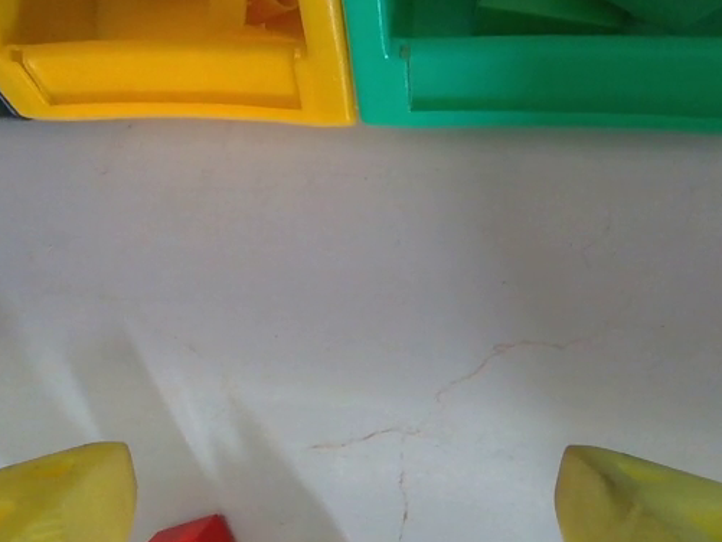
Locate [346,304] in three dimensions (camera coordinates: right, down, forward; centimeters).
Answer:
(-0.6, 1.3, 21.2)

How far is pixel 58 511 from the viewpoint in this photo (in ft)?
0.227

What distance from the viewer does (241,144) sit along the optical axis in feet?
0.695

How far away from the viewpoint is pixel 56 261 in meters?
0.235

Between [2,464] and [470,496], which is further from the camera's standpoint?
[2,464]

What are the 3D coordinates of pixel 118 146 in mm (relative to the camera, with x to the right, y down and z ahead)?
(-97, -50, 222)

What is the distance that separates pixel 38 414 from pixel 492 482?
0.198m

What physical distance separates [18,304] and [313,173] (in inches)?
5.79

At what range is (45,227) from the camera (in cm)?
23.4

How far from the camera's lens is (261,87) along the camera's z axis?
0.167 metres

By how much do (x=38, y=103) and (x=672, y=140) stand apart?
20.8 cm

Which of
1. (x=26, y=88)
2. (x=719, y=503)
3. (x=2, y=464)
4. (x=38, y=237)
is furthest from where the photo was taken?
(x=2, y=464)

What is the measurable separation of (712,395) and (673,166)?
77 mm

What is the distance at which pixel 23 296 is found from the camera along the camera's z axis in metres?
0.241

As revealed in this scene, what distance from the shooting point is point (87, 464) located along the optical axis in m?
0.079

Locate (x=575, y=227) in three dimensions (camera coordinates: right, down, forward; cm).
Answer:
(7.2, -1.5, 19.3)

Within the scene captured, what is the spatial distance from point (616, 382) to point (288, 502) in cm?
13.3

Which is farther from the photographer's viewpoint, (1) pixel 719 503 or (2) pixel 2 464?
(2) pixel 2 464

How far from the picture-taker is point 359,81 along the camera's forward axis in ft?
0.511

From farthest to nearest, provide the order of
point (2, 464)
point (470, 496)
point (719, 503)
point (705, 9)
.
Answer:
1. point (2, 464)
2. point (470, 496)
3. point (705, 9)
4. point (719, 503)

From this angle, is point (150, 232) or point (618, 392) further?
point (150, 232)

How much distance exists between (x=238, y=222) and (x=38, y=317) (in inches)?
4.12

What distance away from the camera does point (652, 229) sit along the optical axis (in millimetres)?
188
